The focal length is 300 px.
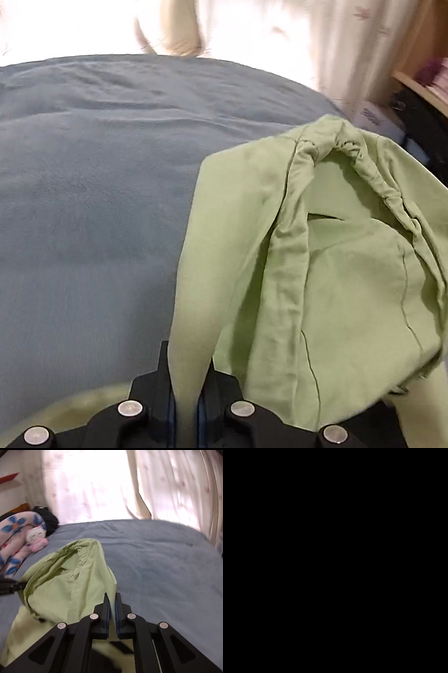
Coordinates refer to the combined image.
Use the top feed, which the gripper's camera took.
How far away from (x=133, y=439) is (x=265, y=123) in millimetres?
589

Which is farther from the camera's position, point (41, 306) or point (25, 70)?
point (25, 70)

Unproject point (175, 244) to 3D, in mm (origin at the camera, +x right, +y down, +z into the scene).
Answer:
(-49, 20, 304)

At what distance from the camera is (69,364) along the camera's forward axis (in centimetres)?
19.0

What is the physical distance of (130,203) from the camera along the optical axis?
320 mm

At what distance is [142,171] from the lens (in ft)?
1.18

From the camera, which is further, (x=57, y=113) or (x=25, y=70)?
(x=25, y=70)

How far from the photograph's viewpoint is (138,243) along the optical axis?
290 mm

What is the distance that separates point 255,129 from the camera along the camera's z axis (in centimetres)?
54.3

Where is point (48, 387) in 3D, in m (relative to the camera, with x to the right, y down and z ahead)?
(-0.129, 0.120, 0.172)

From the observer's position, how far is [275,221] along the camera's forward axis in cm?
11.4

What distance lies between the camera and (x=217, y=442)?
0.06 m

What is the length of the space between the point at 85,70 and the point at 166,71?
19.2 cm

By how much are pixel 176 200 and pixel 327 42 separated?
38.21 inches

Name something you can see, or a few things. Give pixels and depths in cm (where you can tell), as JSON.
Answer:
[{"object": "blue-grey fleece blanket", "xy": [10, 247], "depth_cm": 23.7}, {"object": "pale green hooded jacket", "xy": [337, 286]}]

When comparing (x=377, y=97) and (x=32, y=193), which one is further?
(x=377, y=97)

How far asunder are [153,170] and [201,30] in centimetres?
69.1

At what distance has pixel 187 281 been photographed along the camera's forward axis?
87mm
